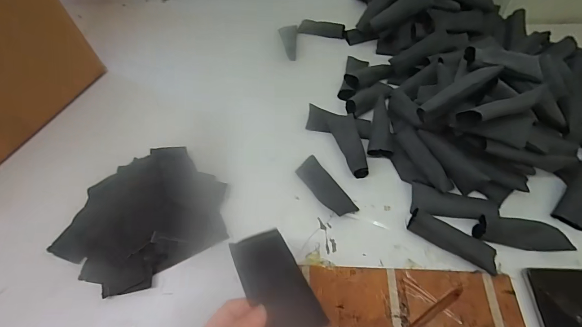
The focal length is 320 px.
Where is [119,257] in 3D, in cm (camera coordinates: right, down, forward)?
(-21.6, 11.8, 39.9)

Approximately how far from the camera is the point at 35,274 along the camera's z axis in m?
0.409

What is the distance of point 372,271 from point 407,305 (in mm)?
51

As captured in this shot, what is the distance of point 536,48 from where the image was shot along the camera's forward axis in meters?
0.518

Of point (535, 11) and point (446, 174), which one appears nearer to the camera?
point (446, 174)

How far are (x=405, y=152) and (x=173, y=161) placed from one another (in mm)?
342

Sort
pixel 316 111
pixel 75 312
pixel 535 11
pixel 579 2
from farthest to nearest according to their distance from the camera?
pixel 535 11, pixel 579 2, pixel 316 111, pixel 75 312

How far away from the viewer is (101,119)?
1.830 feet

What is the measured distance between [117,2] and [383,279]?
2.905 feet

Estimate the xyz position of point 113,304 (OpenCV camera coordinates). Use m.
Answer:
(-0.216, 0.172, 0.384)

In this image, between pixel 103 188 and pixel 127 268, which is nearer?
pixel 127 268

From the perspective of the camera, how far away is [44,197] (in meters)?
0.470

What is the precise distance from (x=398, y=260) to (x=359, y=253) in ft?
0.160

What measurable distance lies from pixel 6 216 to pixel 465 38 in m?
0.778

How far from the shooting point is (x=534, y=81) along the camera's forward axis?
16.65 inches

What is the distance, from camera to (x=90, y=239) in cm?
42.5

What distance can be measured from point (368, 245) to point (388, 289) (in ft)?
0.200

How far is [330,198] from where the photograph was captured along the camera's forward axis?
445mm

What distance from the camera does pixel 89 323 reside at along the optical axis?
0.375 metres

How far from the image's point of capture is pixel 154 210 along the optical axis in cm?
43.2

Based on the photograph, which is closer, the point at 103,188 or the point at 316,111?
the point at 103,188

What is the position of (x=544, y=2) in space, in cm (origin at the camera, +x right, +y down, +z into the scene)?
(56.6, -35.9, 71.1)

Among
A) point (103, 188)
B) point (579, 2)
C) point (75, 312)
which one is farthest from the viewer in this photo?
point (579, 2)
